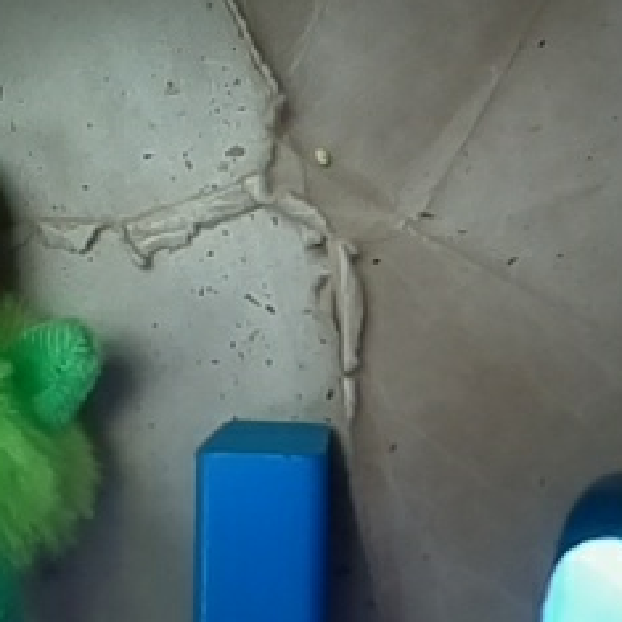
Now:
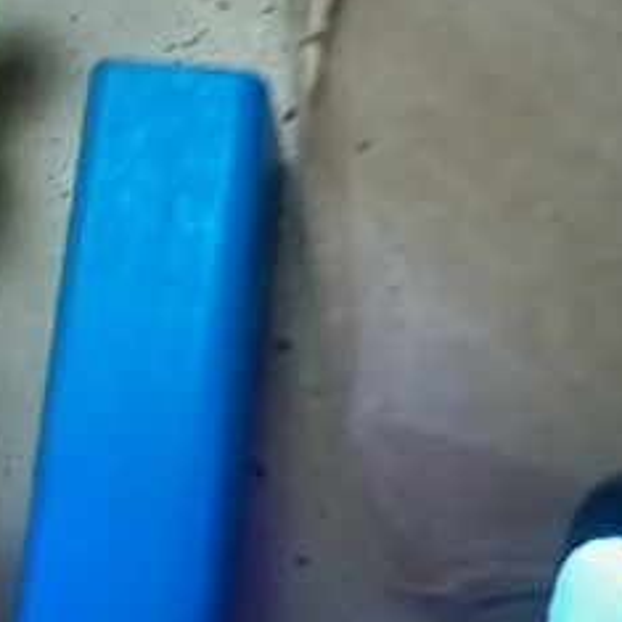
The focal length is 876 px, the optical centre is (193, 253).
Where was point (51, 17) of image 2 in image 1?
[136, 325]
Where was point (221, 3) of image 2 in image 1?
[268, 308]
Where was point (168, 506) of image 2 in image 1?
out of view
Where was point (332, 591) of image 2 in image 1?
out of view
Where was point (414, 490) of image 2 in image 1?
out of view
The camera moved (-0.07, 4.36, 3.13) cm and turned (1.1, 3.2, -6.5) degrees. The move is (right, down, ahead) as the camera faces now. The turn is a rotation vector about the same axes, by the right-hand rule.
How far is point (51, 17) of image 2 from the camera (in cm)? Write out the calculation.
Same point in image 1: (136, 325)
Lens distortion: small
With the camera's turn undone = (136, 325) rotated by (-1.1, -3.2, 6.5) degrees = (78, 333)
Disparity in y = 333 - 17 = 316 px
Pixels from centre = 333 - 253 = 80 px
Depth = (focal length × move down - pixels from centre × move ahead) / disparity = (876 × 4.36 - 80 × 3.13) / 316 = (3819.36 - 250.4) / 316 = 3568.96 / 316 = 11.3 cm
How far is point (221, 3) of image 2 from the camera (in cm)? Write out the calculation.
Same point in image 1: (268, 308)
Lens distortion: small
With the camera's turn undone = (268, 308) rotated by (-1.1, -3.2, 6.5) degrees = (211, 330)
Disparity in y = 330 - 3 = 327 px
Pixels from centre = 330 - 253 = 77 px
Depth = (focal length × move down - pixels from centre × move ahead) / disparity = (876 × 4.36 - 77 × 3.13) / 327 = (3819.36 - 241.01) / 327 = 3578.35 / 327 = 10.9 cm
